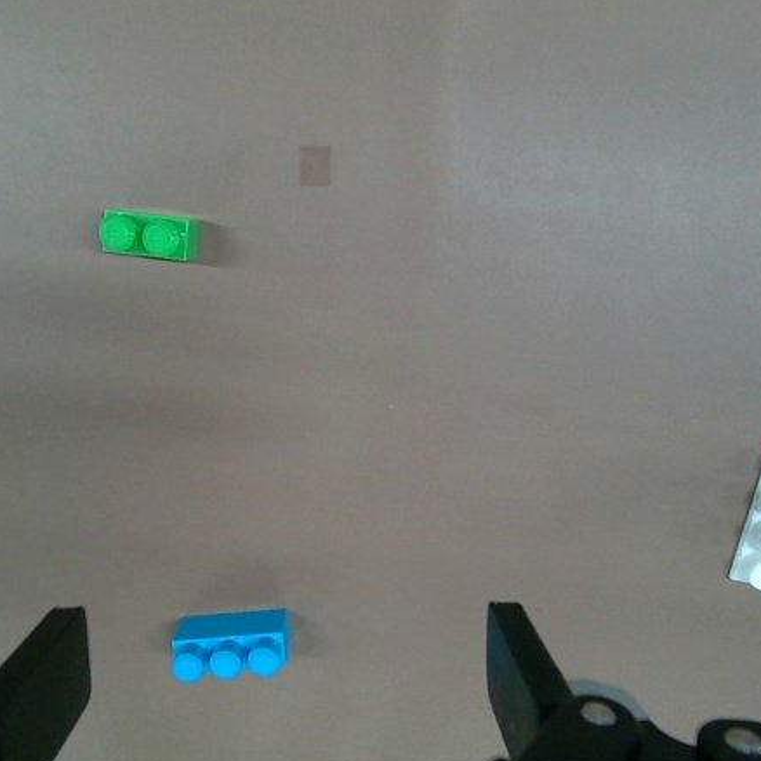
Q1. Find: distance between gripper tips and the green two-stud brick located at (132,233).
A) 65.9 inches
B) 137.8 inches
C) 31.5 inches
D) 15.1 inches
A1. D) 15.1 inches

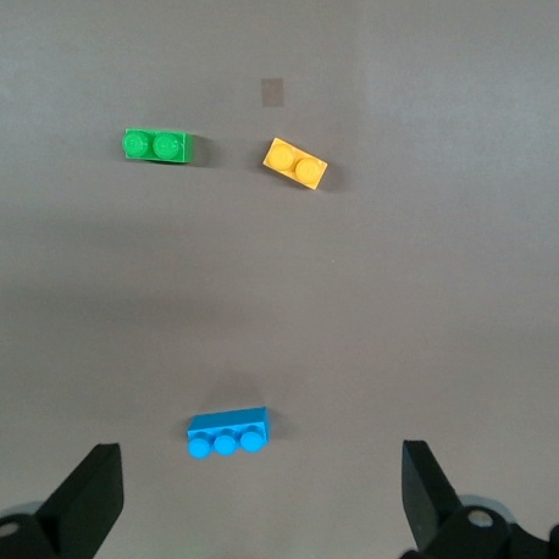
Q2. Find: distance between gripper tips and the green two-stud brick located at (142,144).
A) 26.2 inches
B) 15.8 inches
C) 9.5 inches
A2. B) 15.8 inches

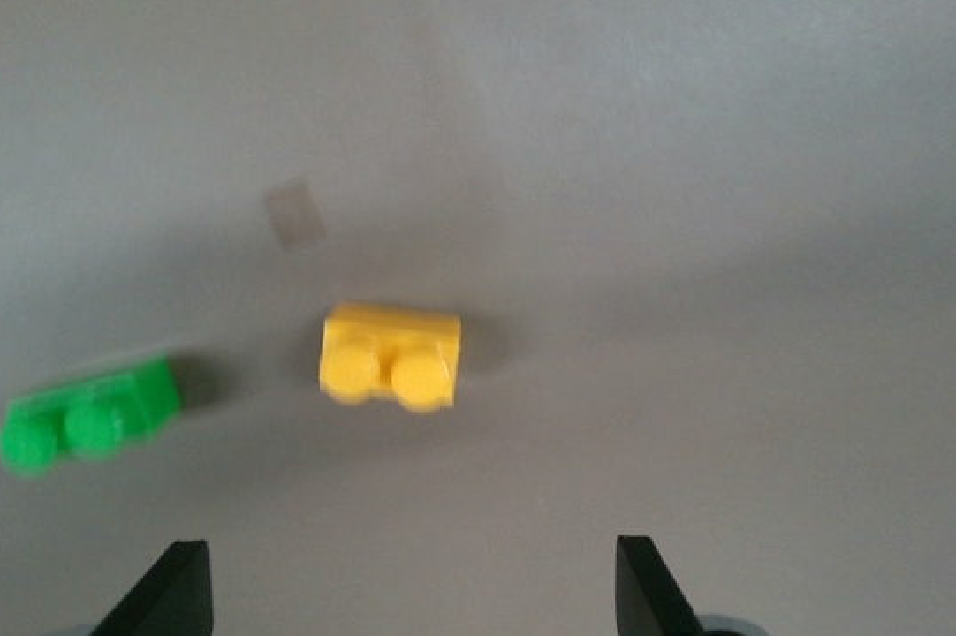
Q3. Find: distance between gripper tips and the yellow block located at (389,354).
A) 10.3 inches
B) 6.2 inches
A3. B) 6.2 inches

